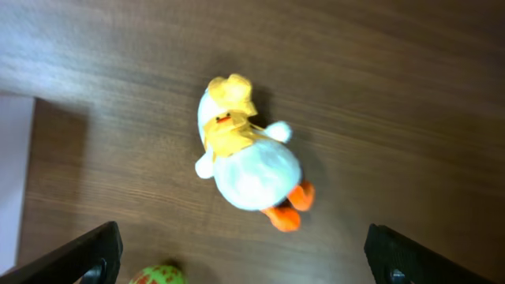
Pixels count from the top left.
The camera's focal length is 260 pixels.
After a 25 cm push forward along its pointing axis, is the end effector still shy of the duck?
Answer:
no
aim check on the duck, tolerance 2 cm
Answer:
no
